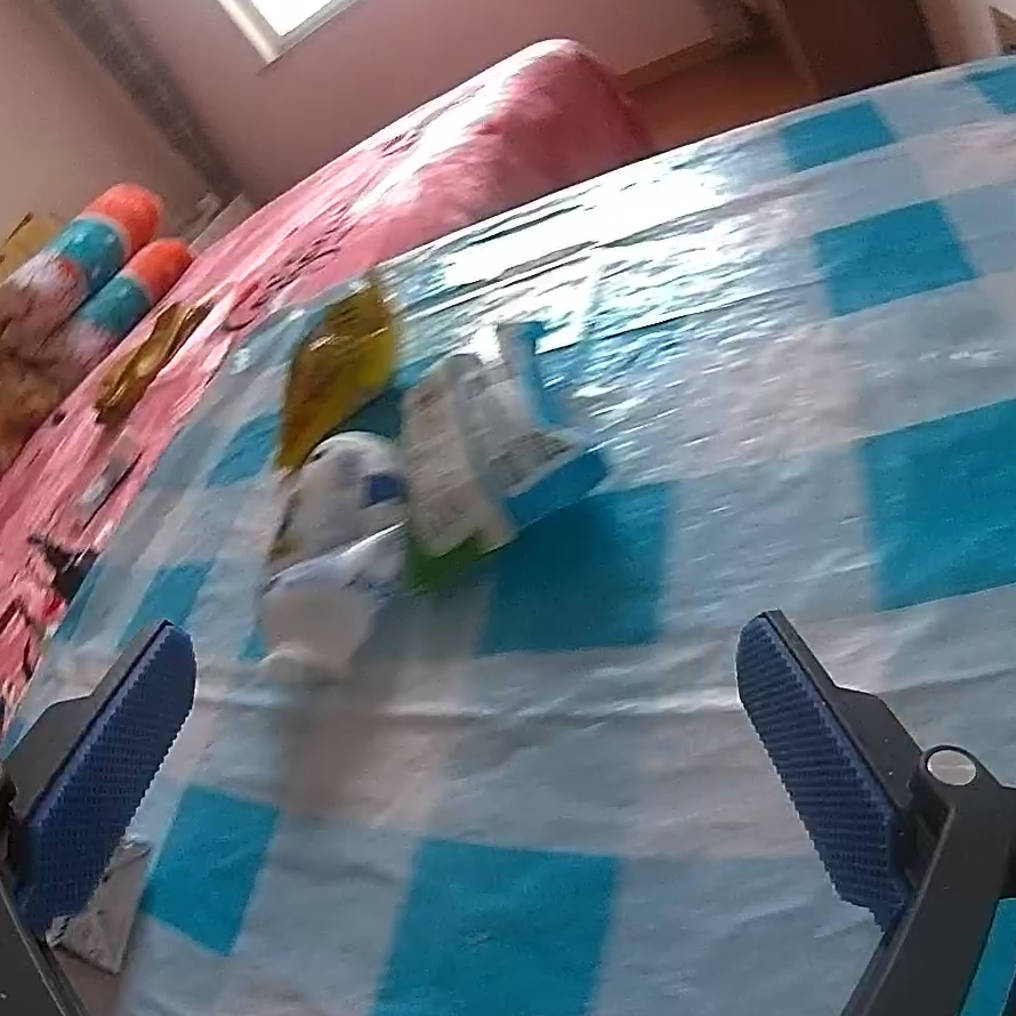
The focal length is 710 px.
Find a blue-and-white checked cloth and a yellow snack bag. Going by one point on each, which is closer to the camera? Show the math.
Blue-and-white checked cloth: pixel (933, 369), depth ≈ 17.5 cm
Yellow snack bag: pixel (343, 363), depth ≈ 32.3 cm
Comparison: 17.5 < 32.3
Closer to the camera: blue-and-white checked cloth
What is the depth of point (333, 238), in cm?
108.6
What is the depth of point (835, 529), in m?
0.163
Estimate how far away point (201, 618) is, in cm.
29.7
